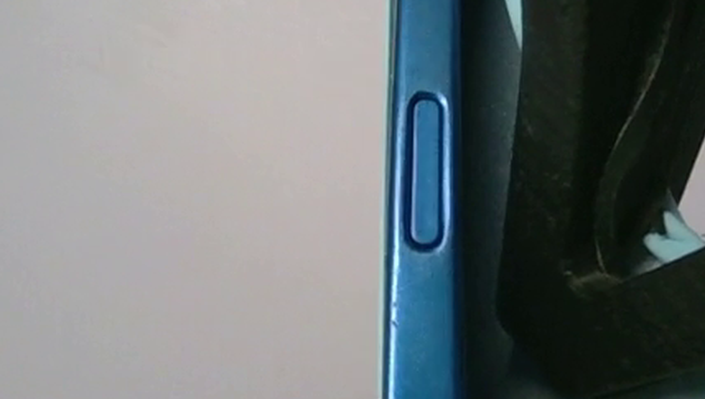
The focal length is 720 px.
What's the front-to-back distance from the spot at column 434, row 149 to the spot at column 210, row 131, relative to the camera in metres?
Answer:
0.399 metres
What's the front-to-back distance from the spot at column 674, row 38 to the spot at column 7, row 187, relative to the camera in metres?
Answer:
0.459 metres
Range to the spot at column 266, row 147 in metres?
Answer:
0.469 metres
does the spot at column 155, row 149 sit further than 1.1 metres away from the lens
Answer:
no
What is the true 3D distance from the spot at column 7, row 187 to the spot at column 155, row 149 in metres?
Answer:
0.122 metres
